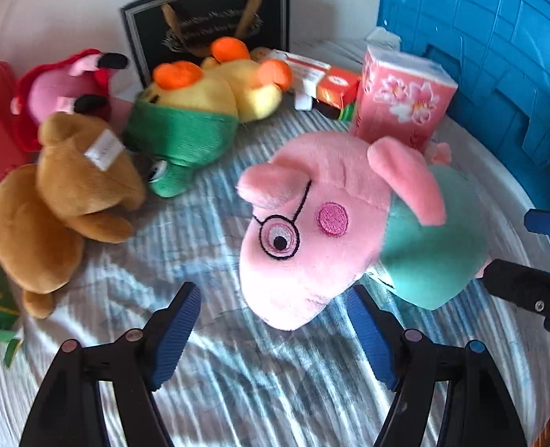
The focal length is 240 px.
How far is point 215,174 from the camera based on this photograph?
8.96 inches

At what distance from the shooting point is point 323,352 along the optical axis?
147 mm

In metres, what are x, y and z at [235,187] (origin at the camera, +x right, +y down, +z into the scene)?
(-0.036, -0.033, 0.219)

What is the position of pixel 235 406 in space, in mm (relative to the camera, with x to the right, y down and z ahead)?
(-26, 123, 128)

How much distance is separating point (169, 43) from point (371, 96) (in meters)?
0.29

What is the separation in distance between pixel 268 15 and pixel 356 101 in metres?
0.25

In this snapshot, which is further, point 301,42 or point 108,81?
point 301,42

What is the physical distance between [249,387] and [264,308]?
6.1 cm

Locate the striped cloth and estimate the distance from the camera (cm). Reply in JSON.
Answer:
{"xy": [201, 351], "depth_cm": 14.8}

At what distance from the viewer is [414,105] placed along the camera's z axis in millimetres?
167

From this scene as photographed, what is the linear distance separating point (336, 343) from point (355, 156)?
122mm

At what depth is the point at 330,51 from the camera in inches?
15.98

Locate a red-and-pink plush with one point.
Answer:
(67,90)

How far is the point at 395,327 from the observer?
3.07 inches

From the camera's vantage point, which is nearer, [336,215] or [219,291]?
[336,215]

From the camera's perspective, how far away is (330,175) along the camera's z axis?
0.12m

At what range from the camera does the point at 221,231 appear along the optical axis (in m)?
0.20

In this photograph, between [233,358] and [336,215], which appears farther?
[233,358]

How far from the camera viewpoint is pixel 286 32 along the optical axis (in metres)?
0.33
